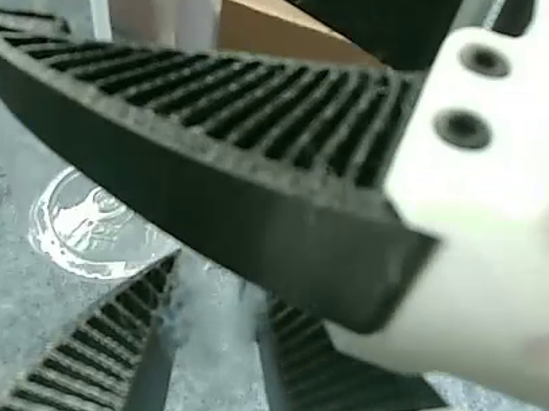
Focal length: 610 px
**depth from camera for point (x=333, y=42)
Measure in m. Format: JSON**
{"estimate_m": 0.259}

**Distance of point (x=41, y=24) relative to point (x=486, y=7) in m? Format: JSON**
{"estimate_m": 0.064}

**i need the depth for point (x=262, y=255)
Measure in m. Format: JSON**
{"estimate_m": 0.069}

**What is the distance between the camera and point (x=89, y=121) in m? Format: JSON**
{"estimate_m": 0.072}

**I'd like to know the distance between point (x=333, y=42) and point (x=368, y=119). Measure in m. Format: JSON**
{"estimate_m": 0.199}

